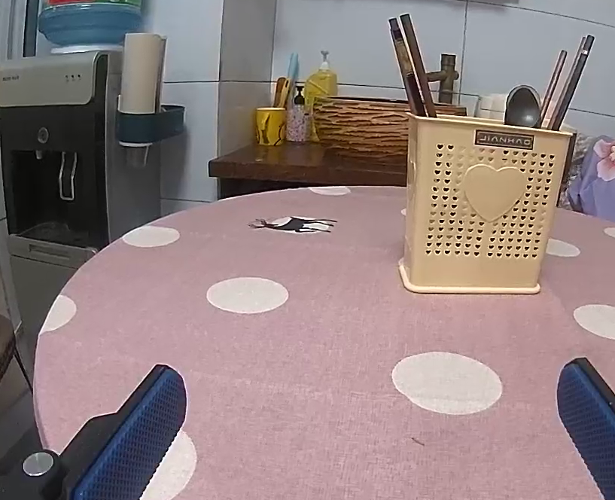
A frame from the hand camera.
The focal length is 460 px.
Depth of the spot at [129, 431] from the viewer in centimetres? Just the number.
8.5

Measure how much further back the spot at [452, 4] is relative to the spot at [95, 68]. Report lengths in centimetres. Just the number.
41.0

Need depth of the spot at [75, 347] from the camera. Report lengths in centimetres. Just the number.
30.2

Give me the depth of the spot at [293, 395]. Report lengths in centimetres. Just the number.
26.9

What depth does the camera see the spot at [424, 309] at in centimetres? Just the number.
37.3

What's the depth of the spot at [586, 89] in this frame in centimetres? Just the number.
118.9

